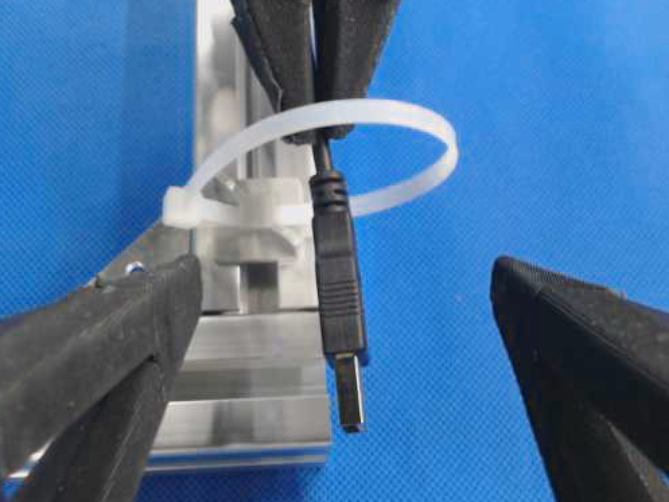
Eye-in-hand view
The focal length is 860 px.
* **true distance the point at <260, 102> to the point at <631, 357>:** 12.8 centimeters
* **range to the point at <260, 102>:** 20.5 centimeters
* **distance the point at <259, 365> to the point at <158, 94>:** 9.1 centimeters
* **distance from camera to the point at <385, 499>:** 19.8 centimeters
